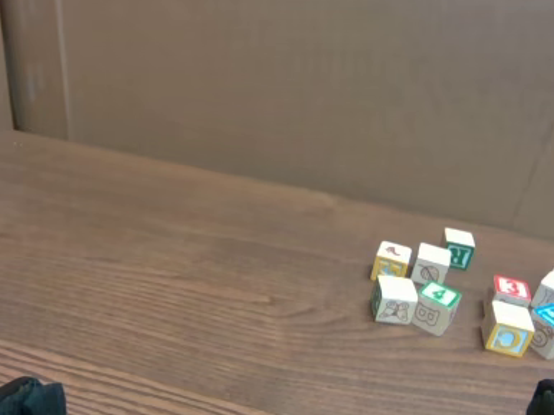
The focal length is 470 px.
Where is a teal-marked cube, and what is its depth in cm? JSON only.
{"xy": [458, 239], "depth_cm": 48.8}
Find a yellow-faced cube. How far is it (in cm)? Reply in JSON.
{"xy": [507, 328], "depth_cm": 37.2}
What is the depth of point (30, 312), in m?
0.358
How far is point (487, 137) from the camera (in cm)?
56.4
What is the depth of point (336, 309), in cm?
40.9
